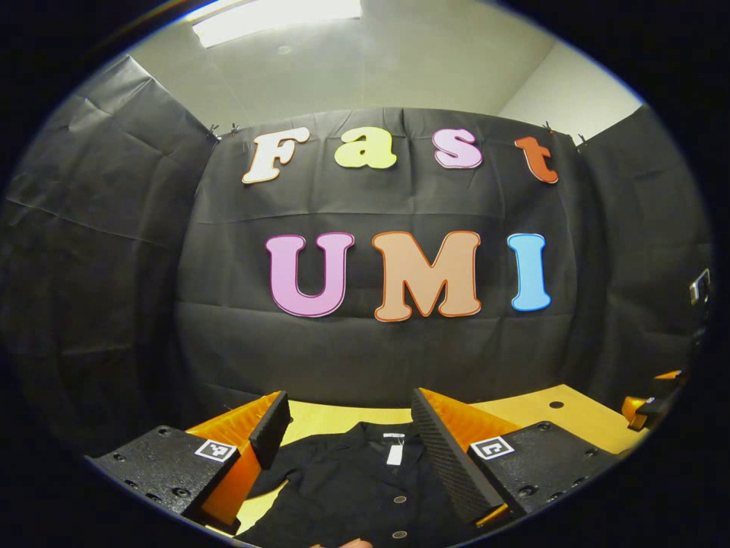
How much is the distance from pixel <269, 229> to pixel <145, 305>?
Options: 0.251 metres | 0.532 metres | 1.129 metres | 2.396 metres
0.532 metres
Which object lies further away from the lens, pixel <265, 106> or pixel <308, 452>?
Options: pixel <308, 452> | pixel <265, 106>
pixel <265, 106>
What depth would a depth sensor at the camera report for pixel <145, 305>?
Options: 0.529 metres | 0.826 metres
0.529 metres
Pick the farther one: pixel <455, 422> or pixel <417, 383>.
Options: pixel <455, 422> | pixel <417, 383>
pixel <417, 383>
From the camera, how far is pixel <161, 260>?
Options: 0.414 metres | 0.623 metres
0.623 metres
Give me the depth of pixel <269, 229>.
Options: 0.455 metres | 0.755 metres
0.755 metres
